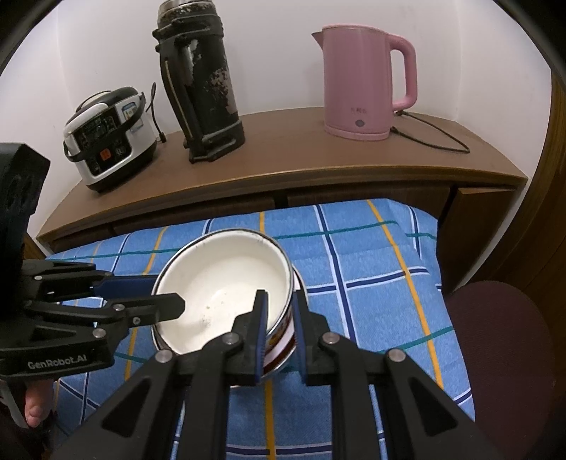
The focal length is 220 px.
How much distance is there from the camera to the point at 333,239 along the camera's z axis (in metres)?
0.26

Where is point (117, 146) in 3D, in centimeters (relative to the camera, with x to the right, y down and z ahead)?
(-32.4, -19.2, 31.8)

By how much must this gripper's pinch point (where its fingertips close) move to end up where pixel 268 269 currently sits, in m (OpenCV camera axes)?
(-0.007, -0.014, 0.036)

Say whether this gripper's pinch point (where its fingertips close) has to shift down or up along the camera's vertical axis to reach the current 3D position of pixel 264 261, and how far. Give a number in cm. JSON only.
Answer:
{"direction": "up", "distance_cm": 2.0}

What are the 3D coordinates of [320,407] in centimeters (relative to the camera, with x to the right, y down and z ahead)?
(3.7, 14.0, 13.9)

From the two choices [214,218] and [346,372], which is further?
[214,218]

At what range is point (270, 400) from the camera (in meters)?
0.15

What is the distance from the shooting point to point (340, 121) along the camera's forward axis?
352mm

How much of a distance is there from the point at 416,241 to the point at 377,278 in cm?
11.6

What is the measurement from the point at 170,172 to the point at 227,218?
165 mm

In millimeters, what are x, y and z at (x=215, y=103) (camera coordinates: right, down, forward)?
(-104, -233, 300)

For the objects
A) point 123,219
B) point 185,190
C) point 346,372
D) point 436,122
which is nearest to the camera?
point 346,372

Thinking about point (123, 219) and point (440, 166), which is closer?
point (440, 166)

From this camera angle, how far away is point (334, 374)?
6.4cm

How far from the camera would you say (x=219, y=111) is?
0.31 meters

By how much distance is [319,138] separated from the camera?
37.3 cm

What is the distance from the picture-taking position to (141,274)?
25.5 centimetres

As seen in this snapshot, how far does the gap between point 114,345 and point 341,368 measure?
0.10m

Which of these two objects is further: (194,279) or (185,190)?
(185,190)

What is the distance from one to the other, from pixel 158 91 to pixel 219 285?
66.0 centimetres

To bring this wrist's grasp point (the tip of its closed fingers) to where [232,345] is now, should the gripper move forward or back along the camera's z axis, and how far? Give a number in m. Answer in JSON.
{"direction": "back", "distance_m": 0.055}

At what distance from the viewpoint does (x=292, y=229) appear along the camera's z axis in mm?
281

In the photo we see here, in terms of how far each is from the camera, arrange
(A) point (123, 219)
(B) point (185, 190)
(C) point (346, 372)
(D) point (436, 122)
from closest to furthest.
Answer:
(C) point (346, 372) < (B) point (185, 190) < (A) point (123, 219) < (D) point (436, 122)

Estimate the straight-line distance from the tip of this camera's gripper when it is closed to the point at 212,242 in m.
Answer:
0.08

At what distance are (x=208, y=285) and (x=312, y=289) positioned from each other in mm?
106

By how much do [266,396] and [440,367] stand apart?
16.8 cm

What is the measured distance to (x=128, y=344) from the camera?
0.625 feet
